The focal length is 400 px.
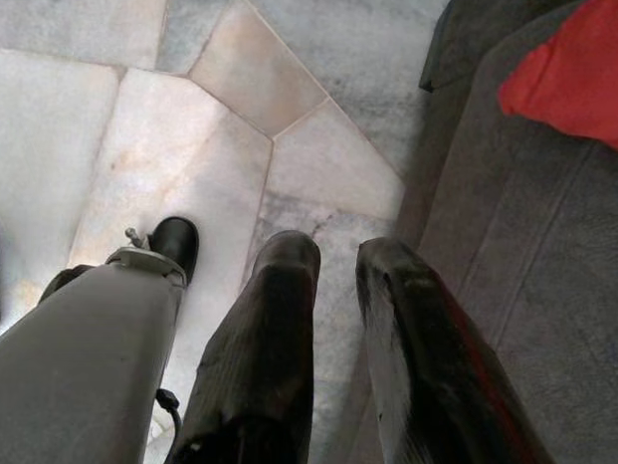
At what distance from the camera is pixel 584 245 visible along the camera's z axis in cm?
24.2

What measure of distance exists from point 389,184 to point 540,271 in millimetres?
433

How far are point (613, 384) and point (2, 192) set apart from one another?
0.72 meters

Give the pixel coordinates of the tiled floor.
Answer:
(291, 112)

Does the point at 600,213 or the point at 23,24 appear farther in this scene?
the point at 23,24

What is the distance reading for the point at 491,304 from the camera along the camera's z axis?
0.28m

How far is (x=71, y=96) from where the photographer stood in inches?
22.68

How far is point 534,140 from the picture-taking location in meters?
0.26

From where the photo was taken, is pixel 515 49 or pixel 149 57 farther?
pixel 149 57

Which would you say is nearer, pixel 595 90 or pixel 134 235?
pixel 595 90

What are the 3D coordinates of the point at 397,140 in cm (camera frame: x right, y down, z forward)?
(15.1, -15.4, 66.9)

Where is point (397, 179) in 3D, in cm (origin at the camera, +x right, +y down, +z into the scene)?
(15.2, -8.9, 67.8)

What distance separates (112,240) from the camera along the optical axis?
606mm

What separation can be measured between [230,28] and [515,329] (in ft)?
1.87

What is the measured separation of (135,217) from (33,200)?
14.4 centimetres

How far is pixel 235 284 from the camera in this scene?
64.5 centimetres

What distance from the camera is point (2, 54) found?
0.55 m

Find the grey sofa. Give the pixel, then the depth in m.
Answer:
(549, 290), 0.252 m

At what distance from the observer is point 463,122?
33.1 cm
